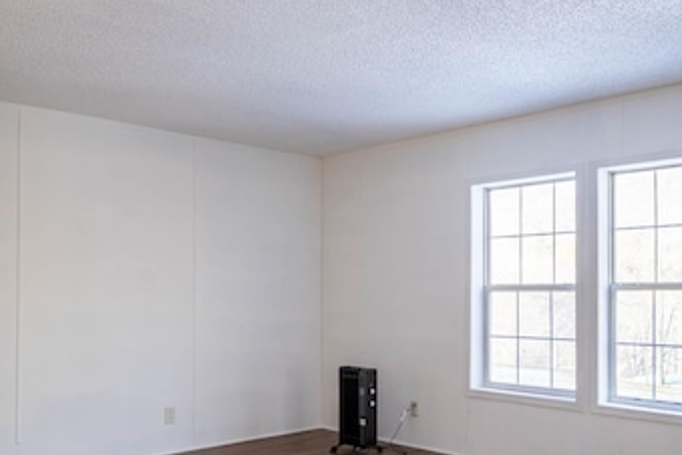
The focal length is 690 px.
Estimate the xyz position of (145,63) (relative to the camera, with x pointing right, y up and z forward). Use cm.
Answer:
(-108, 92, 422)

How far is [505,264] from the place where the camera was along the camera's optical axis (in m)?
5.29

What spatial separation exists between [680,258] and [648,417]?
3.41 feet

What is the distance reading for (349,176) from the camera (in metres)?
6.59

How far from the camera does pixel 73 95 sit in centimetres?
500

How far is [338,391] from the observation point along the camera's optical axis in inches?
240

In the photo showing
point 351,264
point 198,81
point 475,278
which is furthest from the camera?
point 351,264

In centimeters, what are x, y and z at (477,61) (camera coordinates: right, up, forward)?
(78, 93, 388)

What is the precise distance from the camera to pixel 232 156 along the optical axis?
6314mm

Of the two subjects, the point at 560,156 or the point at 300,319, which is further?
the point at 300,319

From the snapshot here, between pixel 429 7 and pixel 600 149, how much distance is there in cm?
194

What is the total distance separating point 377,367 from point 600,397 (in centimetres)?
224

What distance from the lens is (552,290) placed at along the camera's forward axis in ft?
16.0

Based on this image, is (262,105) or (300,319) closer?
(262,105)

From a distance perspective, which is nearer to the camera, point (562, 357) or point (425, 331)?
point (562, 357)

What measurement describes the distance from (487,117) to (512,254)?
3.51 feet

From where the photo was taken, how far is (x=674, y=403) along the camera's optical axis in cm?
405

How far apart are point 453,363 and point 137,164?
2970 mm

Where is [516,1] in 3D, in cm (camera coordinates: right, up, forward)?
(79, 101, 308)

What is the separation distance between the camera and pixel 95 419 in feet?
17.7

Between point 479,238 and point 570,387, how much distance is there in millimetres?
1400

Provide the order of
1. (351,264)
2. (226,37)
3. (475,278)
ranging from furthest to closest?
(351,264)
(475,278)
(226,37)

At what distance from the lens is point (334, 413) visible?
6.56 m
